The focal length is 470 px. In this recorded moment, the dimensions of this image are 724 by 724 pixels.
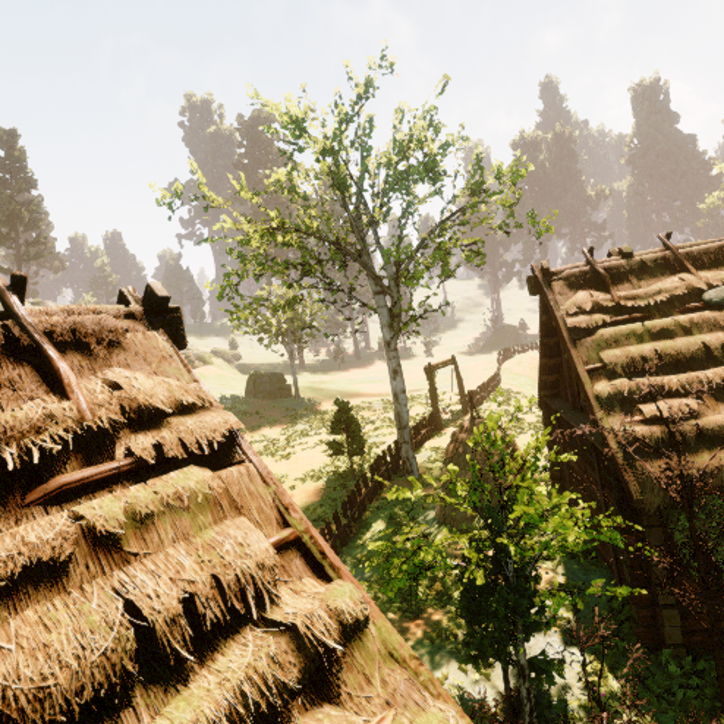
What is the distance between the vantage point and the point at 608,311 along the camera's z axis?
1122 centimetres

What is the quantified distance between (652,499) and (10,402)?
969cm

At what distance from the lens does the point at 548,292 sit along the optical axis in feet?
39.6

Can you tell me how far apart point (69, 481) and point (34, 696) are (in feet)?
4.81

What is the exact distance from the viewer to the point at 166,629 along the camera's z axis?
129 inches

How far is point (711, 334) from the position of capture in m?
9.98

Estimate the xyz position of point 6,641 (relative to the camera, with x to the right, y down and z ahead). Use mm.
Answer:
(-2027, 1581, 2915)

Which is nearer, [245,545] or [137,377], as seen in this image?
[245,545]

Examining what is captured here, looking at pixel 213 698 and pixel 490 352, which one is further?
pixel 490 352

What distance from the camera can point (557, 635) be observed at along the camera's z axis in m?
10.3

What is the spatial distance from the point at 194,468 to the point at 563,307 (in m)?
10.2

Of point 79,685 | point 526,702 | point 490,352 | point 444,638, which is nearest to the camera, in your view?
point 79,685

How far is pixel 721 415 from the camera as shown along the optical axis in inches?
348

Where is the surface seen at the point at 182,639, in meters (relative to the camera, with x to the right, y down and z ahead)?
(-1.17, 1.80, 3.29)

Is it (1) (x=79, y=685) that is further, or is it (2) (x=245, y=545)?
(2) (x=245, y=545)

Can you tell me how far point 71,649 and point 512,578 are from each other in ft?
23.7

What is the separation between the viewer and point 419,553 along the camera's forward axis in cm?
758

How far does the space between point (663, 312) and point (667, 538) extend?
5.07 meters

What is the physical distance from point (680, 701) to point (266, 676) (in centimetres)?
846

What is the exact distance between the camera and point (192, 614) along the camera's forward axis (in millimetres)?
3551

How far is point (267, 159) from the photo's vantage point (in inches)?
2933

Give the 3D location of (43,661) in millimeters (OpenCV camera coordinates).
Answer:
(-1786, 1670, 2867)

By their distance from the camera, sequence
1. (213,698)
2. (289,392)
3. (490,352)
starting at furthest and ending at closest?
1. (490,352)
2. (289,392)
3. (213,698)
